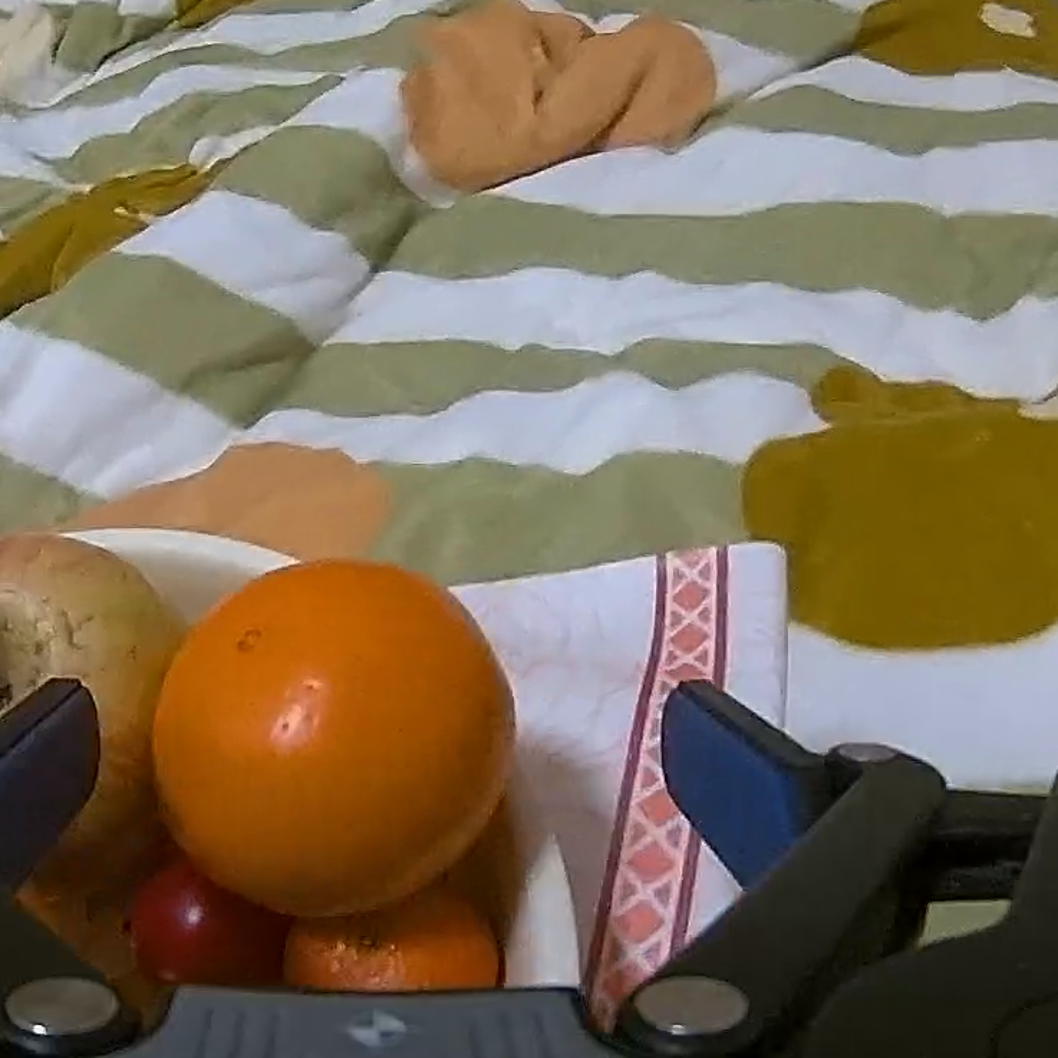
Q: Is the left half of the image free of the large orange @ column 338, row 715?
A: no
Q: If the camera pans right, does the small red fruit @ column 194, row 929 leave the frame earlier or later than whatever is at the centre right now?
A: earlier
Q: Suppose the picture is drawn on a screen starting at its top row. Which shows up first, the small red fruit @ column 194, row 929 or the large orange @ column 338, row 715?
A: the large orange
